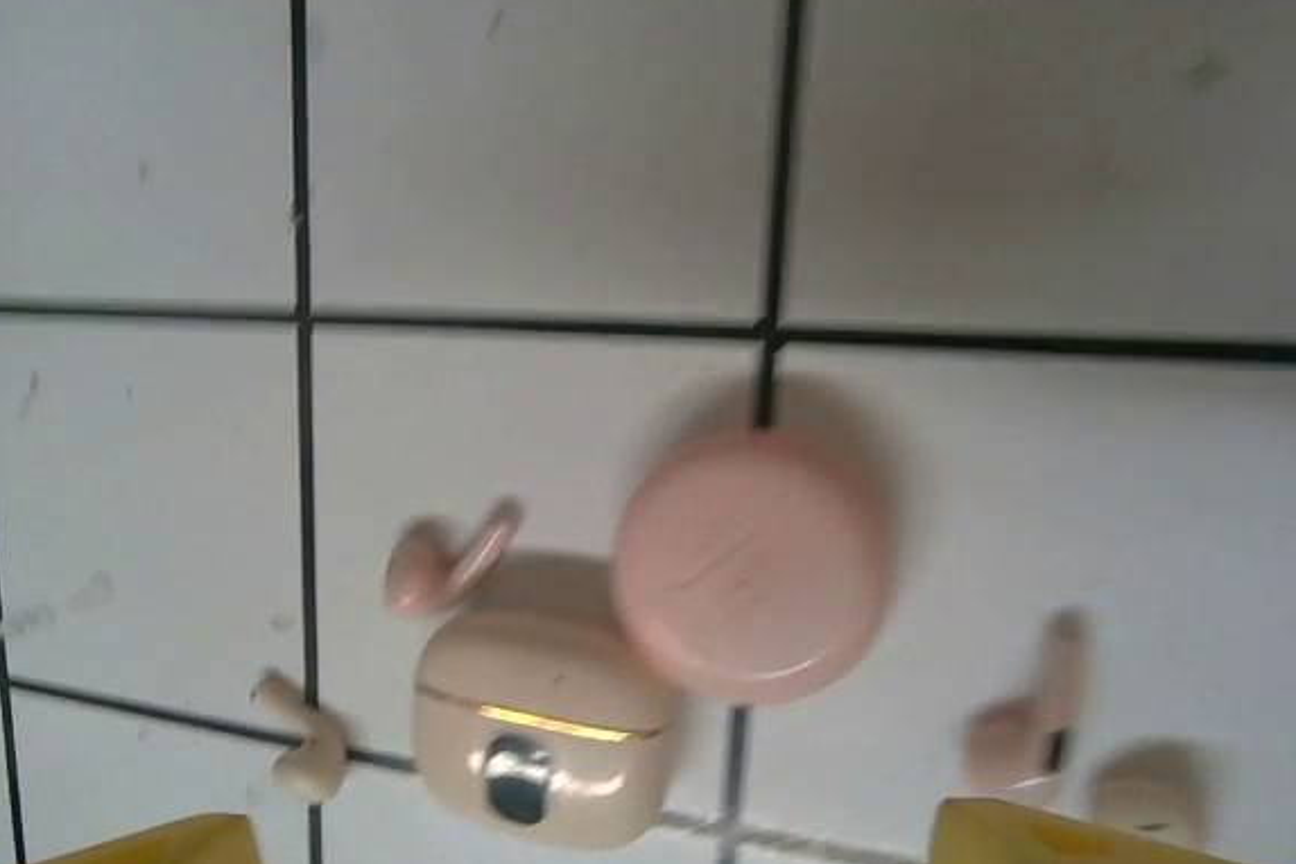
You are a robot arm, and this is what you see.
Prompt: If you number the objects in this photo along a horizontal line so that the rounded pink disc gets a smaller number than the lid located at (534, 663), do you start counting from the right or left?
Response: Right

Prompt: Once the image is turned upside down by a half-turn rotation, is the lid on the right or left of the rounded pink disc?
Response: Right

